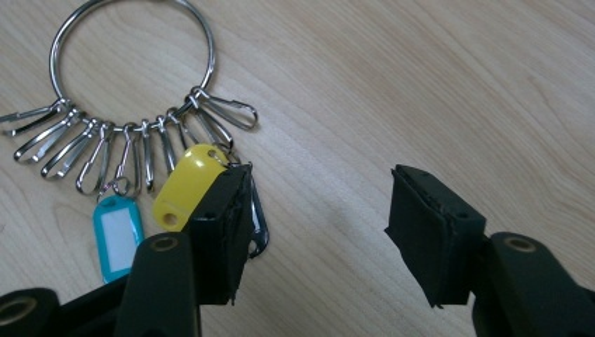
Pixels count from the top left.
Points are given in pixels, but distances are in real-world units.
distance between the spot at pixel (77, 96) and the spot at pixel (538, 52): 25.6 cm
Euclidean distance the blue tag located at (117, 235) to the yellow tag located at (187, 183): 4.3 cm
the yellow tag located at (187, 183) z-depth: 13.9 cm
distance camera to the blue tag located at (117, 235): 14.4 cm
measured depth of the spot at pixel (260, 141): 16.1 cm
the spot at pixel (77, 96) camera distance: 16.0 cm
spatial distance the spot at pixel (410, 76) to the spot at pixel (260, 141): 9.1 cm
